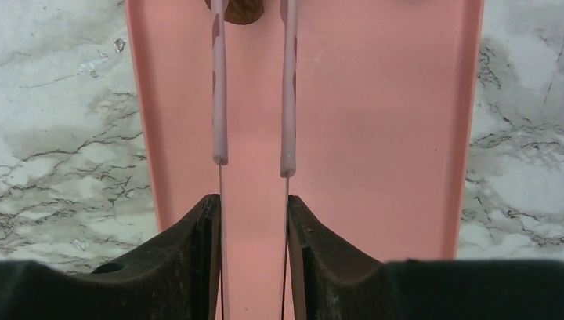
**If I'm looking through this camera, how far away is the spot at (552, 48)? Answer in m. Just the number.**
0.248

**Report the depth value at the spot at (174, 206). Answer in m. Just the number.**
0.238

**How far is it from the spot at (407, 187) over to the spot at (439, 3)? Answer in m. Just the number.**
0.128

